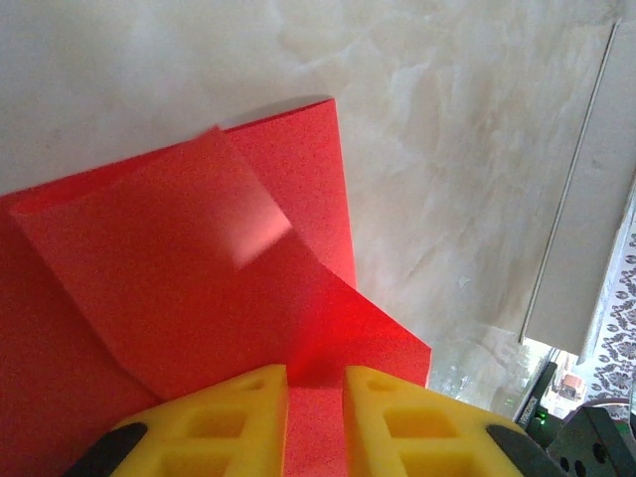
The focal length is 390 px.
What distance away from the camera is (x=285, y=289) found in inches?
3.45

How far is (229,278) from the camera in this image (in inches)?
2.97

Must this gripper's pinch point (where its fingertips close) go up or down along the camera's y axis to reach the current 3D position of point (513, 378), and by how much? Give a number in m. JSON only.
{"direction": "down", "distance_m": 0.078}

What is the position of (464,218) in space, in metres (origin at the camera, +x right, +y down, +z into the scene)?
(0.065, -0.010, 0.165)

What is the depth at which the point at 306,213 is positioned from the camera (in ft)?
0.290

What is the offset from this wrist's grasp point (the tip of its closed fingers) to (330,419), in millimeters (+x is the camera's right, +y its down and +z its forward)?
(4, 15, 15)

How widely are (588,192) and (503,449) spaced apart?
30.8 cm

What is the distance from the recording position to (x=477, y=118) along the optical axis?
0.498ft

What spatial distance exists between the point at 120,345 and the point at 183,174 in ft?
0.097

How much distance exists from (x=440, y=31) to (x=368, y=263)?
0.074 m

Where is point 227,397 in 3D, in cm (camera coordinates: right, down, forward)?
(-1.6, 3.0, 7.4)

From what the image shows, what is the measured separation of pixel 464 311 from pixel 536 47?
131 millimetres

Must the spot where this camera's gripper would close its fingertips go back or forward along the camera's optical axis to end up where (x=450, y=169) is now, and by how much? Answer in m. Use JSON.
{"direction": "forward", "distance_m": 0.050}

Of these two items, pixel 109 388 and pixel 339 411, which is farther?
pixel 339 411

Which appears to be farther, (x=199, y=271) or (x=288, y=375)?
(x=288, y=375)

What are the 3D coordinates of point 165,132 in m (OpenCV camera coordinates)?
(-0.023, -0.018, 0.063)

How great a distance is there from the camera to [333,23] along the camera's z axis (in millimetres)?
84

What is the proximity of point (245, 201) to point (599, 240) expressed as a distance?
30.7 centimetres

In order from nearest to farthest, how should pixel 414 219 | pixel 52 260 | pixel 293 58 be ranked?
pixel 52 260 → pixel 293 58 → pixel 414 219

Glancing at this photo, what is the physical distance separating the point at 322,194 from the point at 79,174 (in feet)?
0.167

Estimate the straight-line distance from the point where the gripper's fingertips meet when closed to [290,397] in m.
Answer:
0.008

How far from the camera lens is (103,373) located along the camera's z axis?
0.206ft

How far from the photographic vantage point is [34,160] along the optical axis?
5.1cm

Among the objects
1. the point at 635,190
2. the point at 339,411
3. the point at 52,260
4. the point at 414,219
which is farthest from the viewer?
the point at 635,190

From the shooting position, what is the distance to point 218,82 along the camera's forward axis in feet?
0.221

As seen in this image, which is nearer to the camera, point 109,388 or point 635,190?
point 109,388

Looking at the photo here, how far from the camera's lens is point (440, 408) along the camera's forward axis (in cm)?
7.0
